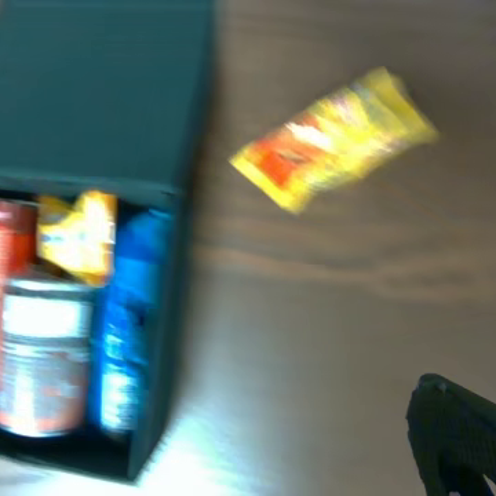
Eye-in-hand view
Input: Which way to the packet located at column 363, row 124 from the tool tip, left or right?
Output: right
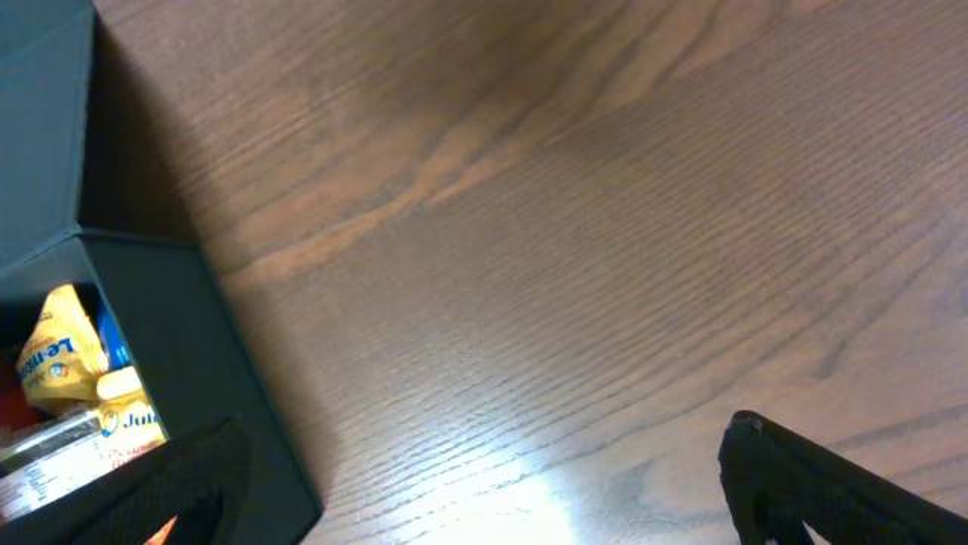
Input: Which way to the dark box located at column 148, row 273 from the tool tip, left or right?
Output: left
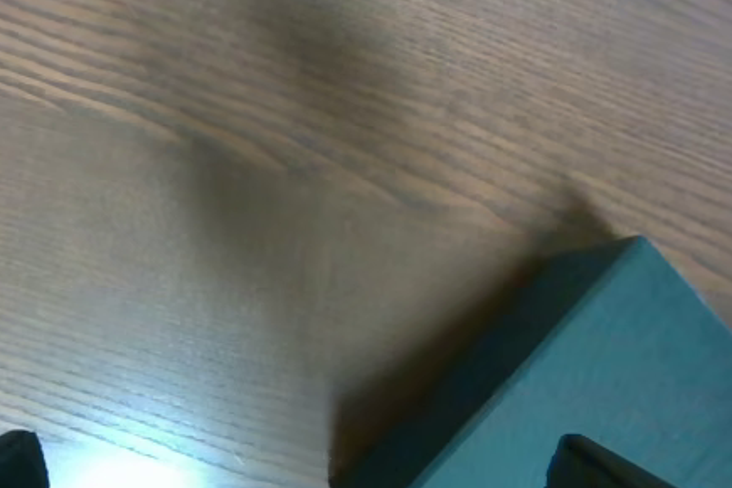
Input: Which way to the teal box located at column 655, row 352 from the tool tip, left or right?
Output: right
